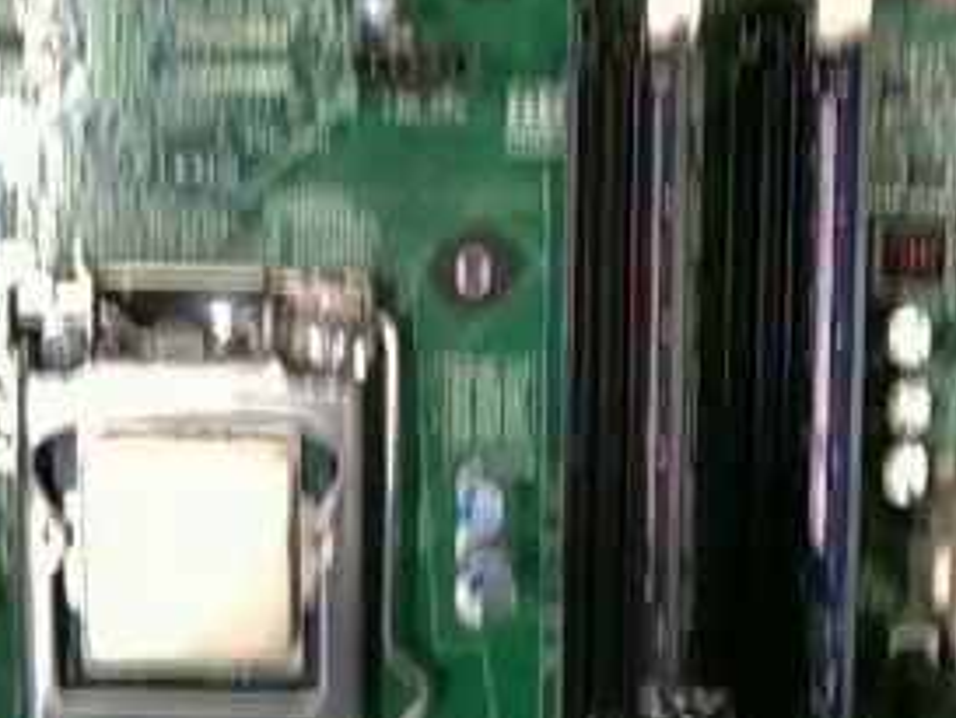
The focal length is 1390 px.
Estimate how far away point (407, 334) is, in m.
0.19
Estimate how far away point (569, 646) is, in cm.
19.1
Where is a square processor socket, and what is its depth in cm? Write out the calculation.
Location: (190, 516)
Endpoints: (185, 432), (185, 674)
Span in the image = 674 - 432 = 242 px
True span ≈ 3.4 cm
Distance from the camera = focal length * true span / span in the image = 1390 * 3.4 / 242 = 19.5 cm
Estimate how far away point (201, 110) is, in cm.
19.0
